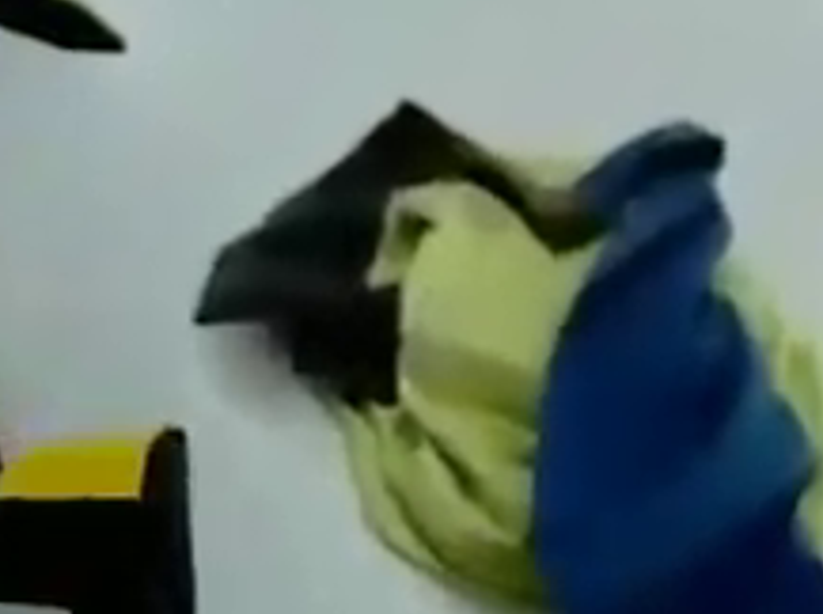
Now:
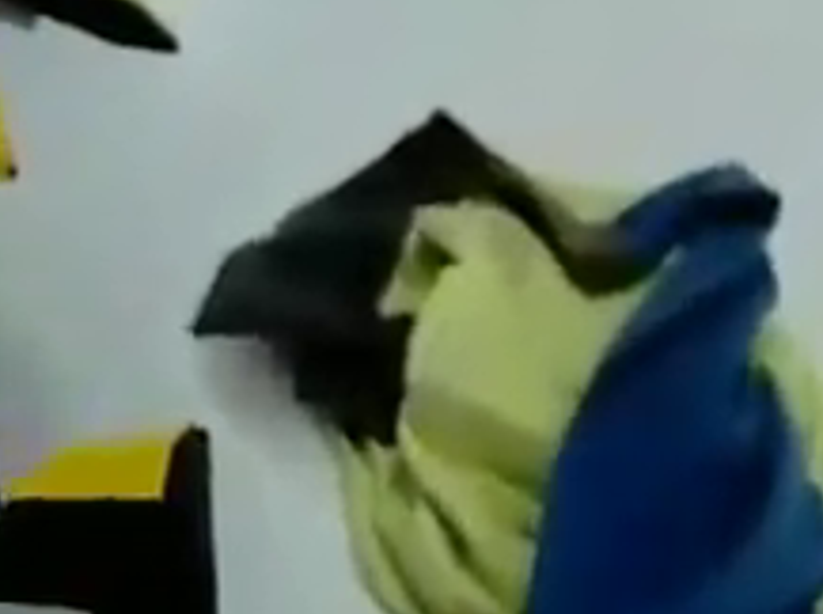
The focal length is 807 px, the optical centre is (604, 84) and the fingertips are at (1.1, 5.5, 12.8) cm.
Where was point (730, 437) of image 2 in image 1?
[696, 358]
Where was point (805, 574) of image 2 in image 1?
[781, 476]
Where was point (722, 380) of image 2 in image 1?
[685, 309]
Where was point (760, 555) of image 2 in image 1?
[736, 460]
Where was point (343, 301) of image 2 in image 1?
[333, 277]
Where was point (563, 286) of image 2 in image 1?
[533, 245]
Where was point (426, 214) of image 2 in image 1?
[403, 194]
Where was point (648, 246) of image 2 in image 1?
[608, 201]
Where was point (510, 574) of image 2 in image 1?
[512, 500]
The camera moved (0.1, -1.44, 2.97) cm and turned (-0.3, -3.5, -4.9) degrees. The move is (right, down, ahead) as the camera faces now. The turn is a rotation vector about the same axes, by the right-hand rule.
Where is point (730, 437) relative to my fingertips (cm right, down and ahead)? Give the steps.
Same point in image 1: (696, 358)
Lens distortion: too large to triangulate
Depth by eye ~ 21.2 cm
Right of the camera ~ 3.6 cm
Down from the camera ~ 10.1 cm
Offset = (right, down, depth) - fingertips = (3.6, 10.1, 21.2) - (1.1, 5.5, 12.8) = (2.5, 4.6, 8.4) cm
If I closed now, would that point be between the fingertips? no
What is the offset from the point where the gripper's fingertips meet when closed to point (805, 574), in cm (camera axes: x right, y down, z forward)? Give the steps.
Same point in image 1: (781, 476)
Lens distortion: too large to triangulate
Depth by eye ~ 19.8 cm
Right of the camera ~ 5.9 cm
Down from the camera ~ 14.3 cm
Offset = (right, down, depth) - fingertips = (5.9, 14.3, 19.8) - (1.1, 5.5, 12.8) = (4.8, 8.8, 7.0) cm
If I closed now, would that point be between the fingertips? no
